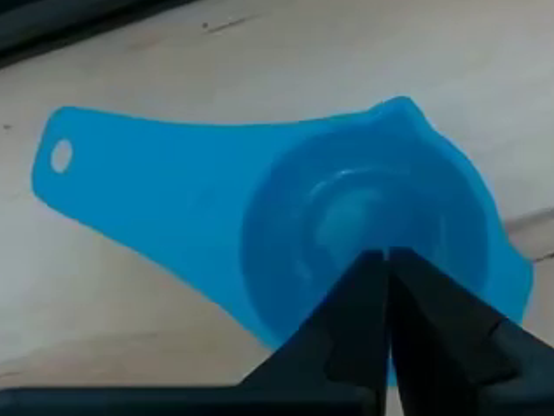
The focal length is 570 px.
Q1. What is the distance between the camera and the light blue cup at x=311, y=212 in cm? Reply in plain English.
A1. Relative to the camera, the light blue cup at x=311, y=212 sits at a depth of 15.9cm.

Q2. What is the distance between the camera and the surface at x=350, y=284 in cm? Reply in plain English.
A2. Relative to the camera, the surface at x=350, y=284 sits at a depth of 8.7cm.

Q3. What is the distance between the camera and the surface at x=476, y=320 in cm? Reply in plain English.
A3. Relative to the camera, the surface at x=476, y=320 sits at a depth of 7.2cm.

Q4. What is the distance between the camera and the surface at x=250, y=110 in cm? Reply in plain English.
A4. Relative to the camera, the surface at x=250, y=110 sits at a depth of 18.0cm.

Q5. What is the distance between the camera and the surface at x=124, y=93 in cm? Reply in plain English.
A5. Relative to the camera, the surface at x=124, y=93 sits at a depth of 19.0cm.

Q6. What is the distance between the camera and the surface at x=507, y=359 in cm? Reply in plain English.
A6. Relative to the camera, the surface at x=507, y=359 sits at a depth of 6.2cm.

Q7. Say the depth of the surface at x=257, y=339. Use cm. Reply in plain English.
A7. The range from the camera to the surface at x=257, y=339 is 17.6cm.

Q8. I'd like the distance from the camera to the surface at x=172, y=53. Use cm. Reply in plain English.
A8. The surface at x=172, y=53 sits 18.7cm from the camera.

